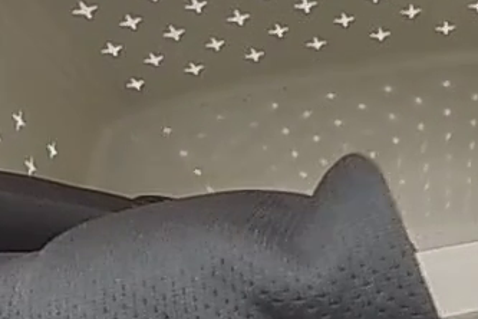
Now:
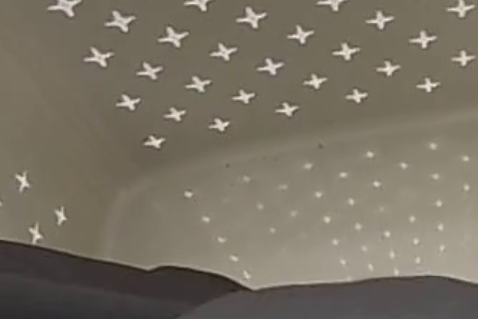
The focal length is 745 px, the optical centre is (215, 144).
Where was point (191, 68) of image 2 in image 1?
[167, 19]
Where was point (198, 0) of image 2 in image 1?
out of view
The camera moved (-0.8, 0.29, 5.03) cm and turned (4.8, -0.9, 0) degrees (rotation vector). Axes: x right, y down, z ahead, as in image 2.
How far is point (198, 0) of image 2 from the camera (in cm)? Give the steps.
Same point in image 1: out of view, so can't triangulate
Depth by eye ≈ 33.9 cm
